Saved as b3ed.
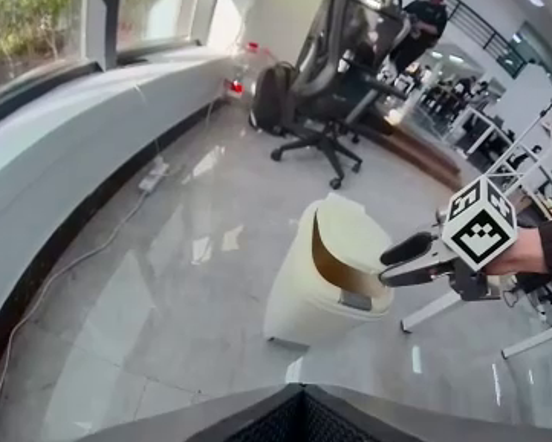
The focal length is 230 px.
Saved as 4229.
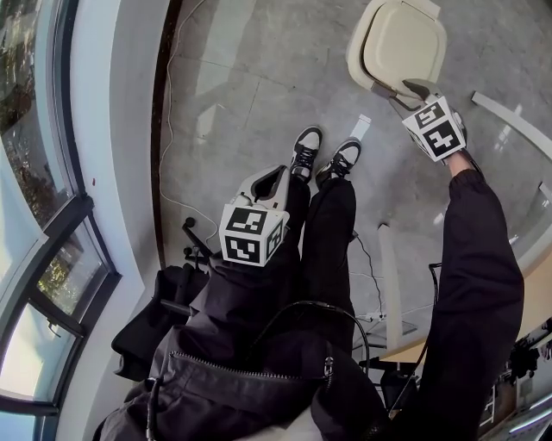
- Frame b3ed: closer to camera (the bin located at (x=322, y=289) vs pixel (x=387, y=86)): the bin located at (x=322, y=289)
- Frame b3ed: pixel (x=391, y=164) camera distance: 200.3 centimetres
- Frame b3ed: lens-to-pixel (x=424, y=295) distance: 98.7 centimetres
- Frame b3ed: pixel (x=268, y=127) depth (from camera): 158.1 centimetres
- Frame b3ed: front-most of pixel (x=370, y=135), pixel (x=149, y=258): pixel (x=149, y=258)
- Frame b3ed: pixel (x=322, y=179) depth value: 138.4 centimetres
